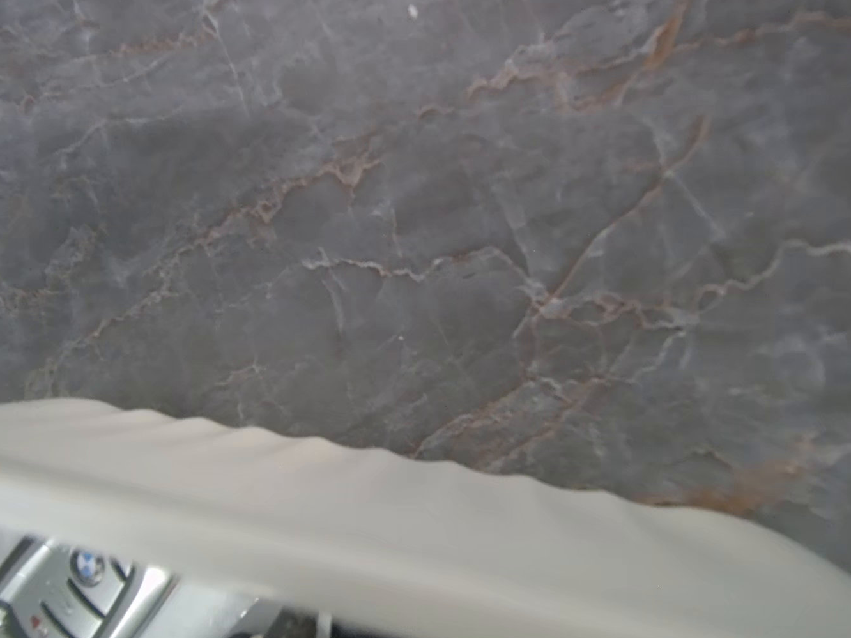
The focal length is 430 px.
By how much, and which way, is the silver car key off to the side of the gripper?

Left: 91 mm.

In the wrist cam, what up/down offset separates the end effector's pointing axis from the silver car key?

Down: 19 mm.

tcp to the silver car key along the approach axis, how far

11 mm.

